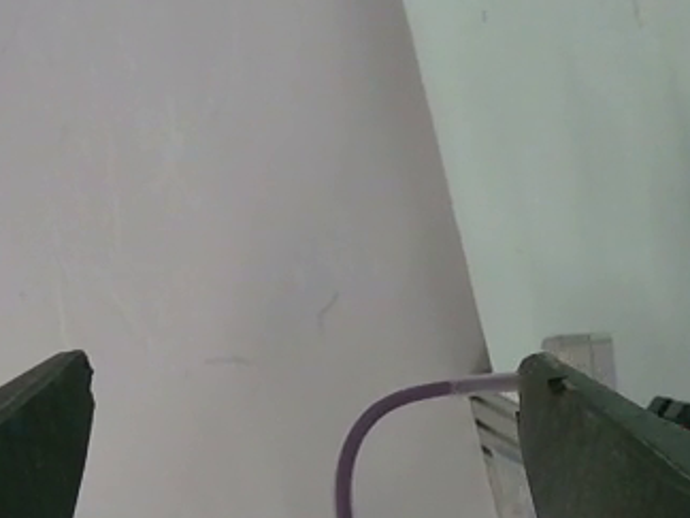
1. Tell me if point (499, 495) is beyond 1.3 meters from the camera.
no
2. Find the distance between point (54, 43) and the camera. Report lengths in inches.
23.8 inches
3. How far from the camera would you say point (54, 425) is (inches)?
4.8 inches
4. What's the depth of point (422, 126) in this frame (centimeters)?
74.0 centimeters
